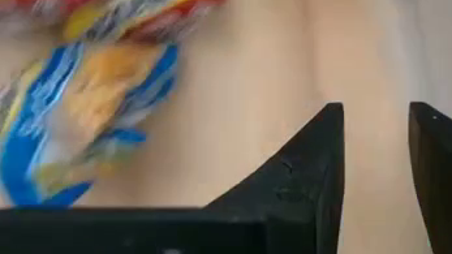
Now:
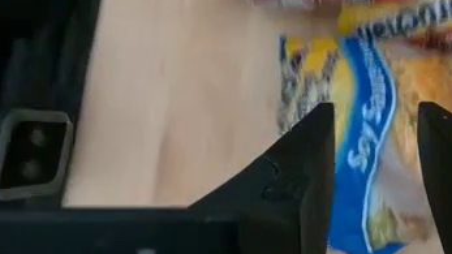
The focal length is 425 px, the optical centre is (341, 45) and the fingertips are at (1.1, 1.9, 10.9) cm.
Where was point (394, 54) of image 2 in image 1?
[92, 49]
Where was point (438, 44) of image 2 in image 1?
[146, 38]
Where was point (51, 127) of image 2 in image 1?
out of view
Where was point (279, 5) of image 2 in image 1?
[8, 33]
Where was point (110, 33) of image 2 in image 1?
out of view
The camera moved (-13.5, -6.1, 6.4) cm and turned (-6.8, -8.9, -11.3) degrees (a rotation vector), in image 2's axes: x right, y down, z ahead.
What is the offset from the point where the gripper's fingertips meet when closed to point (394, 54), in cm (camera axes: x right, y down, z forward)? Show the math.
In image 1: (92, 49)
Lens distortion: small
Without the rotation = (92, 49) rotated by (6.8, 8.9, 11.3) degrees = (180, -40)
Parallax in x = 180 - 394 = -214 px
Pixels from centre = 180 - 341 = -161 px
Depth = (focal length * move right - pixels from centre * move ahead) / parallax = (425 * (-13.5) - (-161) * 6.4) / (-214) = (-5737.5 - (-1030.4)) / (-214) = -4707.1 / (-214) = 22.0 cm
Right of the camera = (x - centre x) * depth / focal length = (394 - 341) * 22.0 / 425 = 2.7 cm
Down from the camera = (y - centre y) * depth / focal length = (54 - 45) * 22.0 / 425 = 0.5 cm
From the fingertips = (right, down, depth) - fingertips = (2.7, 0.5, 22.0) - (1.1, 1.9, 10.9) = (1.6, -1.4, 11.1) cm
Between the fingers? no
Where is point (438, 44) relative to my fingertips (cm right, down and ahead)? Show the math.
In image 1: (146, 38)
Lens distortion: small
Without the rotation = (146, 38) rotated by (6.8, 8.9, 11.3) degrees = (228, -41)
Parallax in x = 228 - 438 = -210 px
Pixels from centre = 228 - 341 = -113 px
Depth = (focal length * move right - pixels from centre * move ahead) / parallax = (425 * (-13.5) - (-113) * 6.4) / (-210) = (-5737.5 - (-723.2)) / (-210) = -5014.3 / (-210) = 23.9 cm
Right of the camera = (x - centre x) * depth / focal length = (438 - 341) * 23.9 / 425 = 5.5 cm
Down from the camera = (y - centre y) * depth / focal length = (44 - 45) * 23.9 / 425 = -0.1 cm
From the fingertips = (right, down, depth) - fingertips = (5.5, -0.1, 23.9) - (1.1, 1.9, 10.9) = (4.4, -2.0, 13.0) cm
Between the fingers? no
